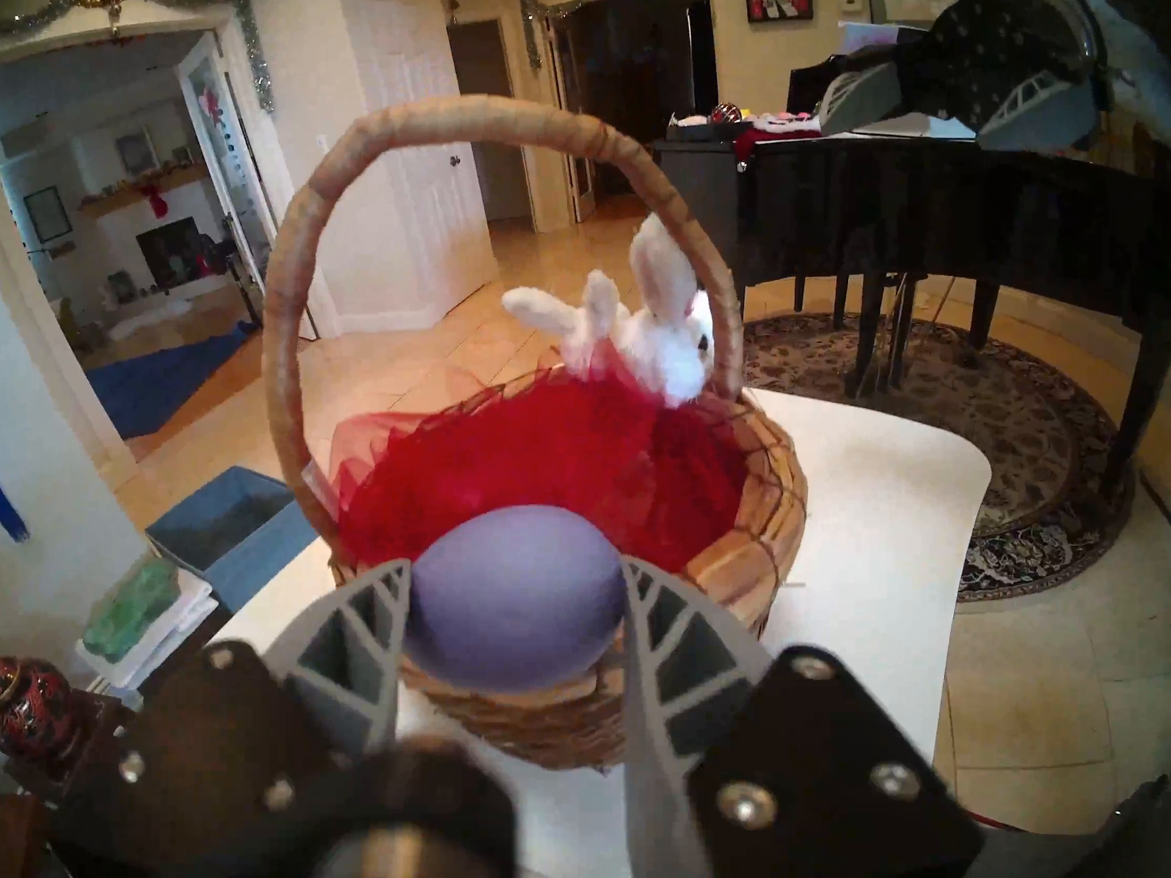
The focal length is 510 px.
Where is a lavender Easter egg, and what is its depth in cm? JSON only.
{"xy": [518, 595], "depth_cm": 10.2}
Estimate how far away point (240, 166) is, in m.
2.949
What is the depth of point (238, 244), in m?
3.555
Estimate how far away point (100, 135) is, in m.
3.792
